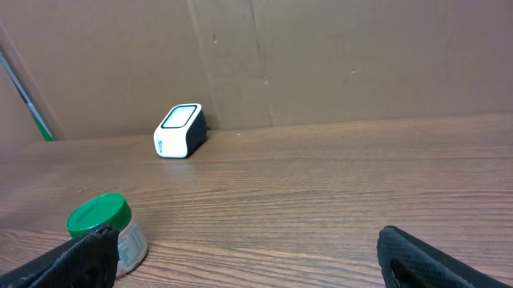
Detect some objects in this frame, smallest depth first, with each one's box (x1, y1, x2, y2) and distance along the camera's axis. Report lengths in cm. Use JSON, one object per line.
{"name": "jar with green lid", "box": [66, 194, 147, 277], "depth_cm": 30.2}
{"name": "white and black device", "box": [154, 103, 207, 158], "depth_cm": 56.6}

